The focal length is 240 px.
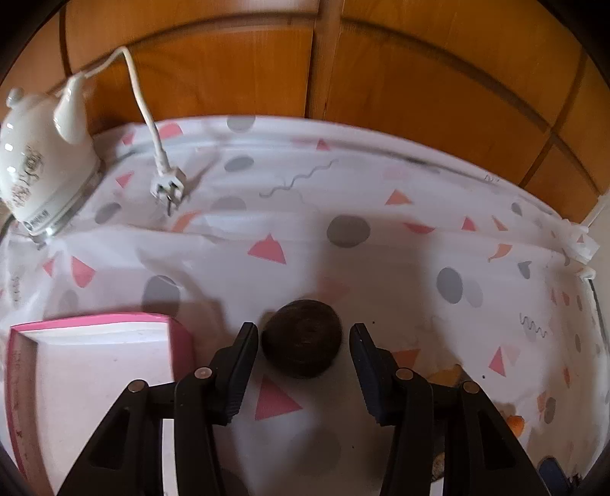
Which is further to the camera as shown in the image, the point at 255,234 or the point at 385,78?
the point at 385,78

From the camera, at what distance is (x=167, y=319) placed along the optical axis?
9.6 centimetres

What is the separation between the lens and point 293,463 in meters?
0.09

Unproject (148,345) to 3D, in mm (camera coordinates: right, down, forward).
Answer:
(-91, 47, 110)

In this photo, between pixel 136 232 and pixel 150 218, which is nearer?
pixel 136 232

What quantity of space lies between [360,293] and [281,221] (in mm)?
76

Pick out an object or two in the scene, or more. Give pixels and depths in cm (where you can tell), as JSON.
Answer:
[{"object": "pink box", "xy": [95, 343]}, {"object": "white electric kettle", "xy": [36, 164]}, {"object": "dark round beet", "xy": [301, 338], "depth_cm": 11.0}]

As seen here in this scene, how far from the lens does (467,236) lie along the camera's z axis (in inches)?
6.60

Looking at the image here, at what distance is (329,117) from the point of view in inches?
9.59

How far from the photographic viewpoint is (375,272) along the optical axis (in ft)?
0.54

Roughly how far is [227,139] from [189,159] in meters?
0.05

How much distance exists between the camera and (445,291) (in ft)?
0.54

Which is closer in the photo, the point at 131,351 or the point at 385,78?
the point at 131,351

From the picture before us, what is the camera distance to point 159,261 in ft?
0.43

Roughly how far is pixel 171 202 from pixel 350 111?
224 millimetres

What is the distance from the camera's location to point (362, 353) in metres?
0.09

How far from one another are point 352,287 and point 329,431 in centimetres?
9.5

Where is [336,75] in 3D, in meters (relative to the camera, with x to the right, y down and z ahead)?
(0.038, -0.214, 0.197)
